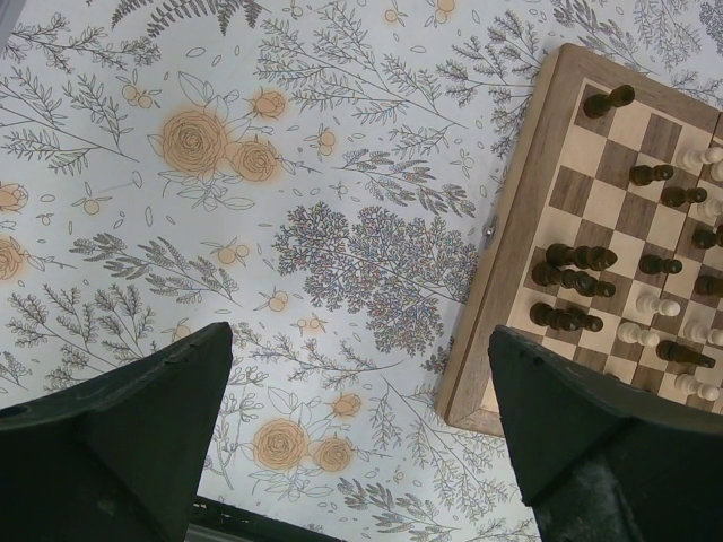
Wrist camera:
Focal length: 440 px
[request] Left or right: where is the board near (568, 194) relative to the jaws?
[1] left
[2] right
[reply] 2
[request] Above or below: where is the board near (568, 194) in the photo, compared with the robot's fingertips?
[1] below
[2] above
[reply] 2
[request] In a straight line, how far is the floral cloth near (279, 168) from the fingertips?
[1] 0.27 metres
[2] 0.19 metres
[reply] 2
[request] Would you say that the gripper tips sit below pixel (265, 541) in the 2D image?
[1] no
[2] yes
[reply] 1
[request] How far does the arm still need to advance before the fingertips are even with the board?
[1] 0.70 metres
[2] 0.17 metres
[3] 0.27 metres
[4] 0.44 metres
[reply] 2
